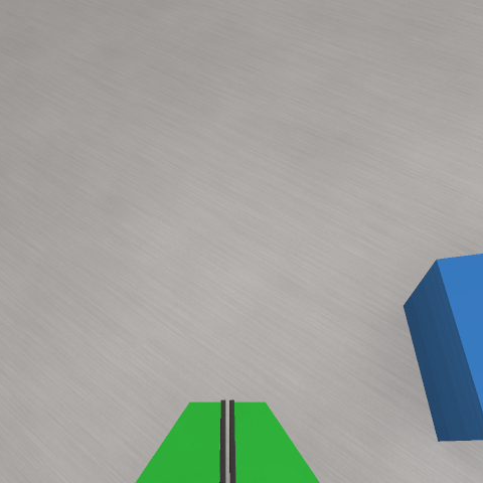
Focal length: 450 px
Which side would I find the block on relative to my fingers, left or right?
right

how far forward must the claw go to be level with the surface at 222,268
0.050 m

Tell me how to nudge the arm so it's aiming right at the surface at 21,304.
left 0.077 m; up 0.003 m

